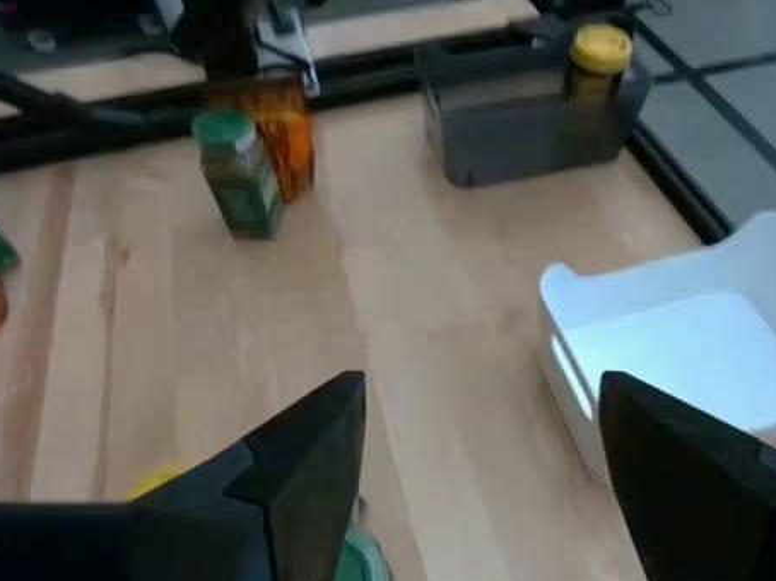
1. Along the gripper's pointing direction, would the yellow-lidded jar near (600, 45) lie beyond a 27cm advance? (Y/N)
Y.
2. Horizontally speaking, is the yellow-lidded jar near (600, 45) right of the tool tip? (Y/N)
Y.
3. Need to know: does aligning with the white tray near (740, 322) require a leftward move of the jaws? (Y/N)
N.
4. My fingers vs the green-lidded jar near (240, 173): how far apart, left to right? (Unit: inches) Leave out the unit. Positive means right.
-6.3
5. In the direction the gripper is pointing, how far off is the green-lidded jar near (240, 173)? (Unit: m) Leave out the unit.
0.338
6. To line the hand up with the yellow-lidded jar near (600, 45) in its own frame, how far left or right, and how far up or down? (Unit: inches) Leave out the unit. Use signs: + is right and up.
5.1, 3.5
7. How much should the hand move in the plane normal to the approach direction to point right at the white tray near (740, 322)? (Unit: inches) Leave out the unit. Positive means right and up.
8.8, -4.3
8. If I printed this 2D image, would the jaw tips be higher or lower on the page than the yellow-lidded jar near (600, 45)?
Lower.
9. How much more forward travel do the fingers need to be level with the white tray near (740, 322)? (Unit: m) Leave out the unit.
0.287
